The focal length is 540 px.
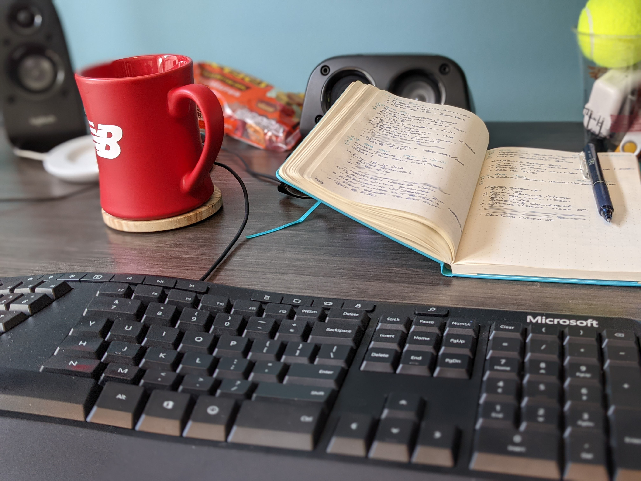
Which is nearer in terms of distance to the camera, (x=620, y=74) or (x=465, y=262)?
(x=465, y=262)

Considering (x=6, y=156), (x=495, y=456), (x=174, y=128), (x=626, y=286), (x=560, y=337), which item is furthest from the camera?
(x=6, y=156)

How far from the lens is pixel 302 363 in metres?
0.34

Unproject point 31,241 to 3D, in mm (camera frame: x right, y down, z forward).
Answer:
(-328, 1, 614)

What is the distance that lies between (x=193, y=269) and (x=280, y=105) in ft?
1.22

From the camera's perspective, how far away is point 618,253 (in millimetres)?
448

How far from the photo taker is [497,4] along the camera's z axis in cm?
83

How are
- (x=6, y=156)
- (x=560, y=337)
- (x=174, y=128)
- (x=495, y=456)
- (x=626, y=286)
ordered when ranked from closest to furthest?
(x=495, y=456)
(x=560, y=337)
(x=626, y=286)
(x=174, y=128)
(x=6, y=156)

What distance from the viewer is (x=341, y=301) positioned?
40 cm

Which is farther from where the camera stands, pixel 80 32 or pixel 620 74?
pixel 80 32

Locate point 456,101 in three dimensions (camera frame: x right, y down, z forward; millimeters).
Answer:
(176, -180, 699)

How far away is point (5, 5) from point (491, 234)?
792mm

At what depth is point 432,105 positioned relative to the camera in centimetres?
63

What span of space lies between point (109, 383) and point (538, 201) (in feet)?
1.38

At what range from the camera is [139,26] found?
995 millimetres

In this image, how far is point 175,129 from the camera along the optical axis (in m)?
0.54

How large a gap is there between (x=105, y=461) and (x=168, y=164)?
1.01 ft

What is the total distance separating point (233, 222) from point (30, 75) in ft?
1.73

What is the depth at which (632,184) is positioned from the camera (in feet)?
1.79

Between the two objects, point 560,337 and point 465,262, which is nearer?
point 560,337

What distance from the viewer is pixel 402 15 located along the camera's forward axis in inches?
34.3

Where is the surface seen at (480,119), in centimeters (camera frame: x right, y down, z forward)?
(19, -14, 64)

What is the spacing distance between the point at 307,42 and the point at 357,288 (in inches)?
24.3
